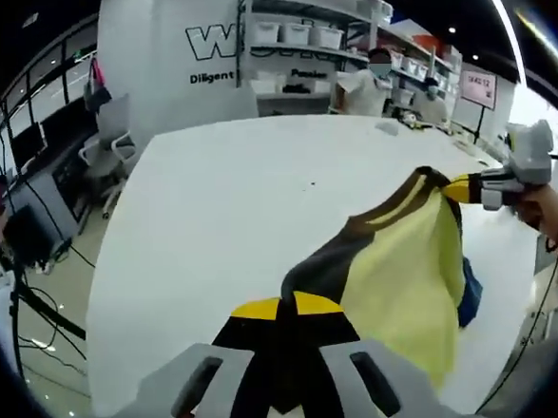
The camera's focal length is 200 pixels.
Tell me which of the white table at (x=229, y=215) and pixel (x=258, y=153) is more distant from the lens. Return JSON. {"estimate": "pixel (x=258, y=153)"}
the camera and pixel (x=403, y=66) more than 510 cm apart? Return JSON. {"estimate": false}
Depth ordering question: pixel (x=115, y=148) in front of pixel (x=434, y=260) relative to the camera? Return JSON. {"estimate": false}
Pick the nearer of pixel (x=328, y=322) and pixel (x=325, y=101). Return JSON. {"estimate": "pixel (x=328, y=322)"}
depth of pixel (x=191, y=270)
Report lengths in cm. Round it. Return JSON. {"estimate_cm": 27}
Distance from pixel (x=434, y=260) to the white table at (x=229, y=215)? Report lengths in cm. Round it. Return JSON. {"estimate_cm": 34}
